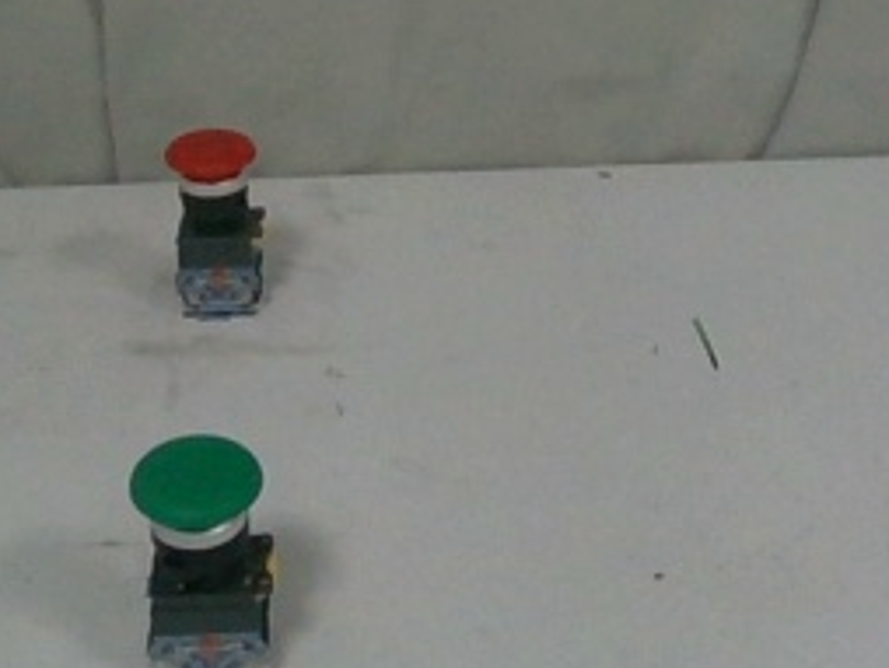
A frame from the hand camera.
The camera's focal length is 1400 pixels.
camera to the green button at pixel 197,484 distance pls
Spell it out. -> Sixteen inches.
Give the depth of the red-capped button at pixel 204,159 relative to the camera. Spell it out. -> Twenty-three inches.
how far between the red-capped button at pixel 204,159 and the green button at pixel 197,484
Spell it out. -> Eight inches.
Does the green button at pixel 197,484 surpass 2.8 inches in width? Yes or no? -> No.
